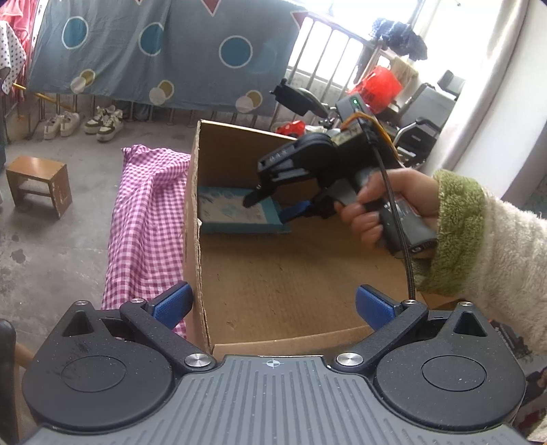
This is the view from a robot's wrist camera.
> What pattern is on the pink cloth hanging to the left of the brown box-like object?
Checked
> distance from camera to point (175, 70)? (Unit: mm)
1234
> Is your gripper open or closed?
Open
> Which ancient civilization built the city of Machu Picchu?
The Inca
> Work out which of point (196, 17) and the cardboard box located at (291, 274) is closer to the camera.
cardboard box located at (291, 274)
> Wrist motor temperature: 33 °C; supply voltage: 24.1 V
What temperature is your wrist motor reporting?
33 °C
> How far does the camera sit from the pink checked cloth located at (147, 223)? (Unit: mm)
275
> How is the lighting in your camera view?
The scene is lit by daylight, with a very bright, washed-out area at the upper right.
